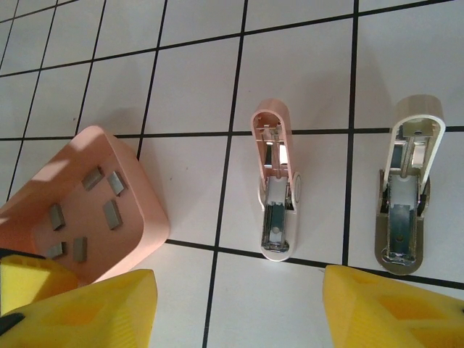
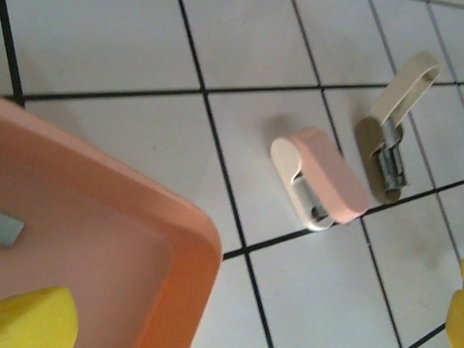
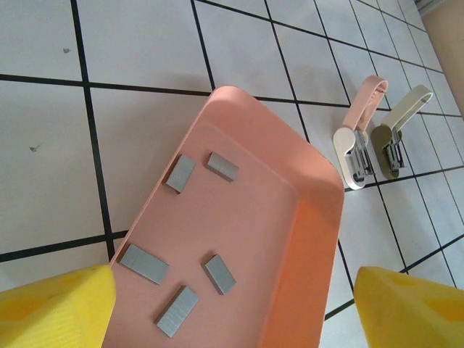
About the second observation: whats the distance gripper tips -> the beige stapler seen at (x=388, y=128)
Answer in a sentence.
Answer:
The beige stapler seen at (x=388, y=128) sits 22.3 cm from the gripper's fingertips.
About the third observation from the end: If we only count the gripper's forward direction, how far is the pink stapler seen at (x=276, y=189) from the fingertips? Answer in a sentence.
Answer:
The fingertips would draw level with the pink stapler seen at (x=276, y=189) after a forward move of 11.2 cm.
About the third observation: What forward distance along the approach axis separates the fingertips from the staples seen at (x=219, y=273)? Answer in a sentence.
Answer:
Ignoring sideways offset, the staples seen at (x=219, y=273) are ahead of the fingertips along the approach axis by 7.4 cm.
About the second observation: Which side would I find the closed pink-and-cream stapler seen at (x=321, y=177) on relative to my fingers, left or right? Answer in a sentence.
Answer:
Relative to the end effector, the closed pink-and-cream stapler seen at (x=321, y=177) falls on the right.
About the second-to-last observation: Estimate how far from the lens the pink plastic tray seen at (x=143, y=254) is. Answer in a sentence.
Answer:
The pink plastic tray seen at (x=143, y=254) is at a depth of 19.2 cm.
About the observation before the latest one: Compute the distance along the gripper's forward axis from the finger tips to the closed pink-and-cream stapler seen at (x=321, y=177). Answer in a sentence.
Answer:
The remaining forward travel before the fingers are even with the closed pink-and-cream stapler seen at (x=321, y=177) is 13.0 cm.
